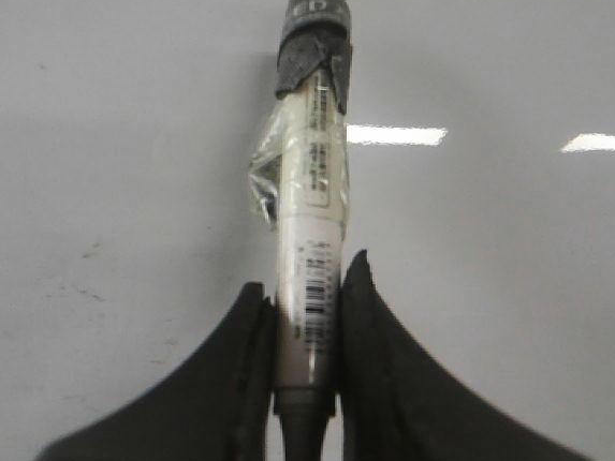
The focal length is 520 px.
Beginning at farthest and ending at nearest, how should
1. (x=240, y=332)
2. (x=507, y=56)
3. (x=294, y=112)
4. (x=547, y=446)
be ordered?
(x=507, y=56)
(x=294, y=112)
(x=240, y=332)
(x=547, y=446)

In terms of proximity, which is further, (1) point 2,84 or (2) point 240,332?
(1) point 2,84

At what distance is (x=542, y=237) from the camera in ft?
0.650

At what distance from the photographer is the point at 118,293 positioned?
17.8 centimetres

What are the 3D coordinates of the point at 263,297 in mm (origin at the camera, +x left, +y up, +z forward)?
(9, -14, 114)

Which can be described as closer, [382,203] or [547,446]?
[547,446]

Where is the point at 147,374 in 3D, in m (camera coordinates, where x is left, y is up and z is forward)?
(0.054, -0.049, 0.182)

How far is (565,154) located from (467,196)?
0.134 ft

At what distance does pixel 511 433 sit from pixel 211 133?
13.5 centimetres

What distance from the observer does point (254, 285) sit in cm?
11.9

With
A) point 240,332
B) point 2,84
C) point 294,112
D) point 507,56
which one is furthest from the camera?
point 507,56

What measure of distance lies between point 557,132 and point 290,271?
0.435ft

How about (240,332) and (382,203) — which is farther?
(382,203)

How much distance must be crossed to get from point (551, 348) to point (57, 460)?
0.625ft

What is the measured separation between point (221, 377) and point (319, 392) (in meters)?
0.033

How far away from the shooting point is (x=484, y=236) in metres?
0.195

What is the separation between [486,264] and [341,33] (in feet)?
0.348

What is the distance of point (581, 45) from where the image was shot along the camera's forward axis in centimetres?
19.2

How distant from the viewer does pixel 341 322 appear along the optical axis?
0.114 metres

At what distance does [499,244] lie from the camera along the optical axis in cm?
19.6

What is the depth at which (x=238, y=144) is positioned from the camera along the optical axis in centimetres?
17.8

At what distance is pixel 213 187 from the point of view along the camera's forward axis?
0.178 metres

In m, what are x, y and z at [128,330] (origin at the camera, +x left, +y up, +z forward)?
(0.060, -0.033, 0.180)
